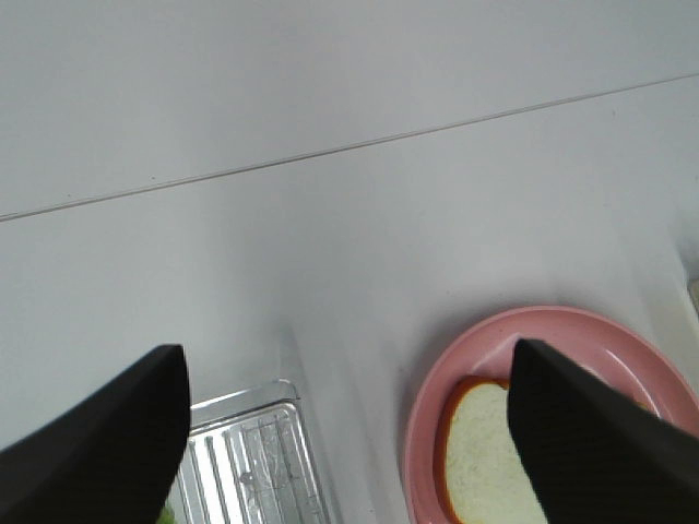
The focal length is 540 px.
distance from camera to the spot at pixel column 345, row 20:
35.9 centimeters
camera depth of the spot at pixel column 30, row 107:
31.4 centimeters
depth to the spot at pixel column 641, row 295:
35.0 centimeters
depth to the spot at pixel column 375, row 269:
32.5 centimeters
the spot at pixel column 162, row 473 depth:
10.5 centimeters
the spot at pixel column 27, row 260 distance from lens:
30.2 centimeters
the spot at pixel column 46, row 338 distance to camera:
29.3 centimeters
